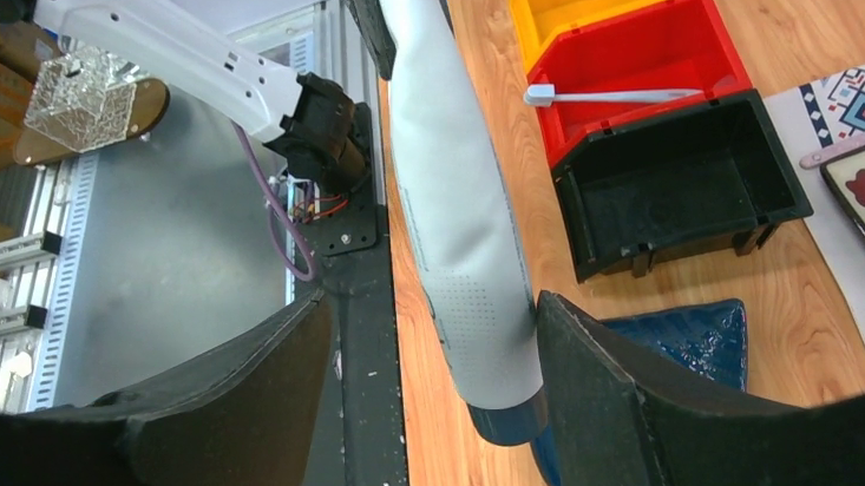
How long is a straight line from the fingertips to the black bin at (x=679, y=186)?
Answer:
About 424 mm from the black bin at (x=679, y=186).
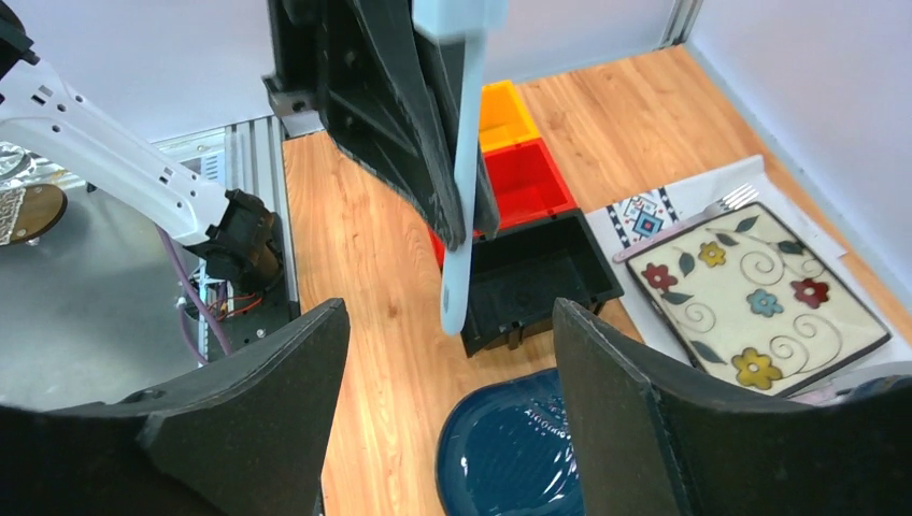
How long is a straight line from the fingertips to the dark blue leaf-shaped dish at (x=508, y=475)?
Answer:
About 377 mm from the dark blue leaf-shaped dish at (x=508, y=475).
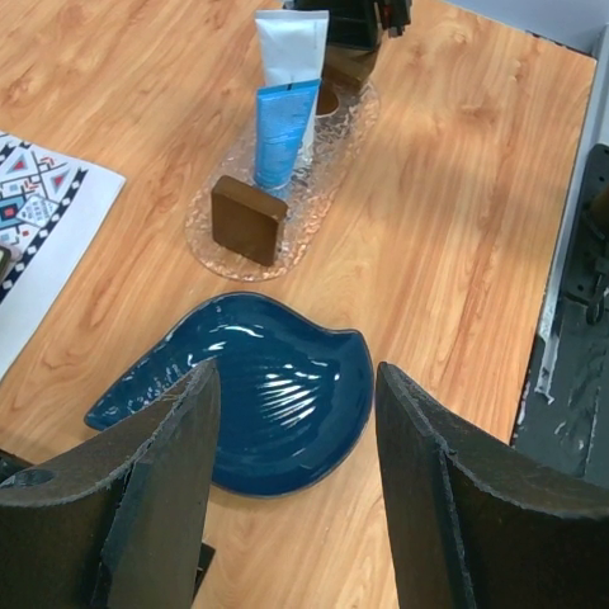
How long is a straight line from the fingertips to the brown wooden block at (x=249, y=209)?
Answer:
About 293 mm from the brown wooden block at (x=249, y=209).
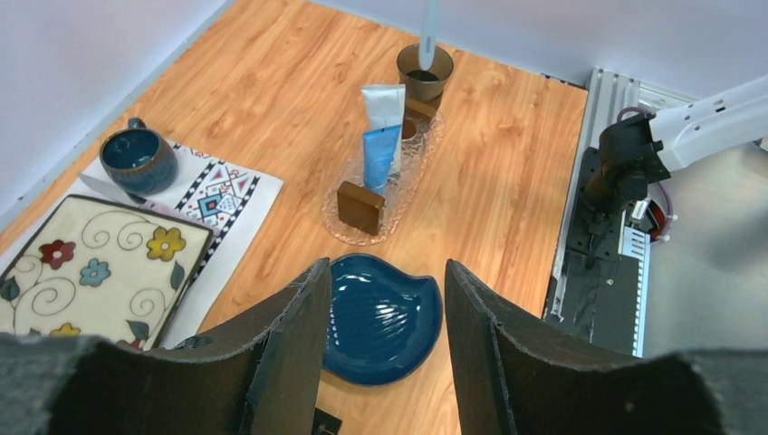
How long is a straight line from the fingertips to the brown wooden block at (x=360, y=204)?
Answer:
About 345 mm from the brown wooden block at (x=360, y=204).
